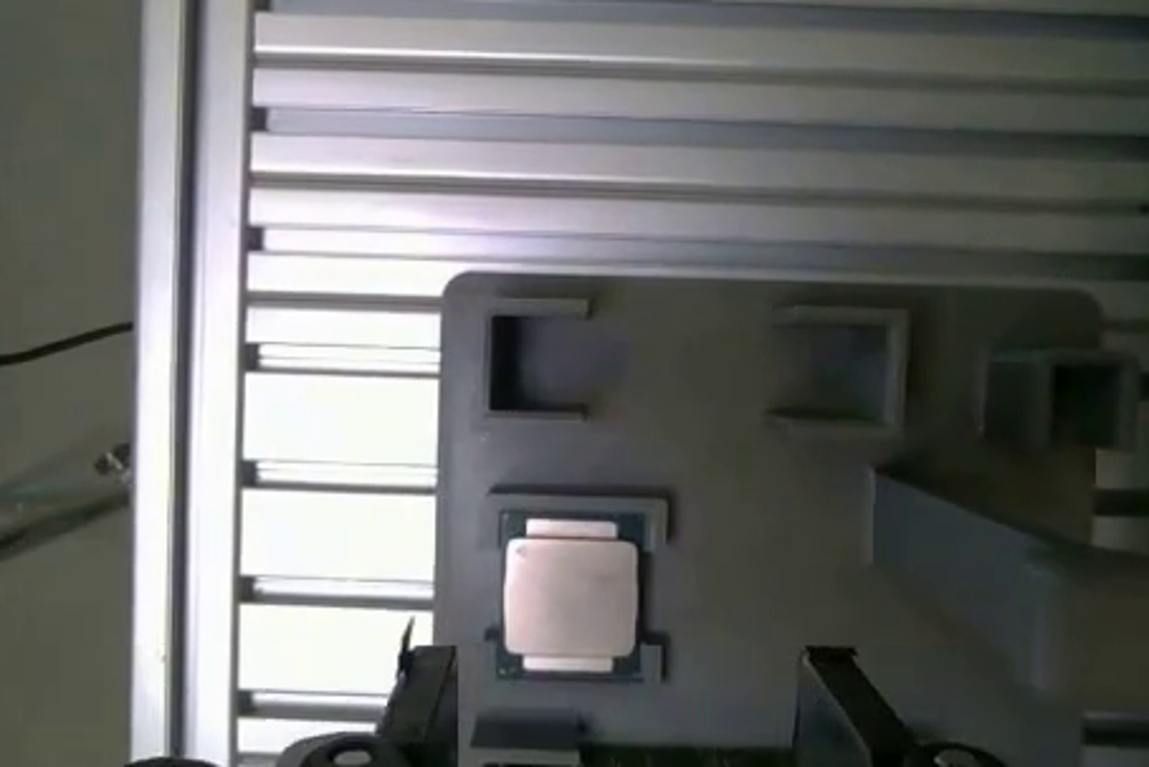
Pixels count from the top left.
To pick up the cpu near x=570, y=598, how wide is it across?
~4.2 cm

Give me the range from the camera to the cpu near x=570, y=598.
~31.6 cm

